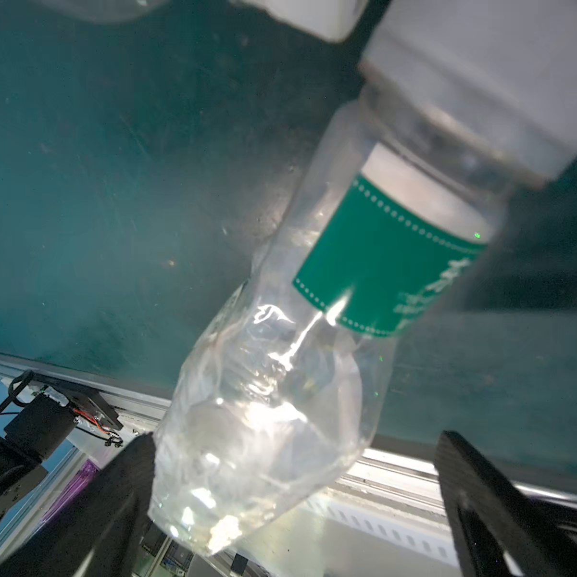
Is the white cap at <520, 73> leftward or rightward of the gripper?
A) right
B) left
A
